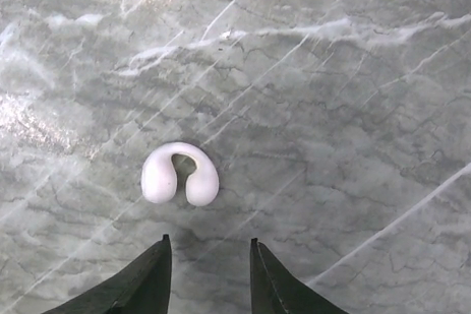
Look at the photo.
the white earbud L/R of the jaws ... left
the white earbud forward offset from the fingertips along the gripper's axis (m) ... 0.019
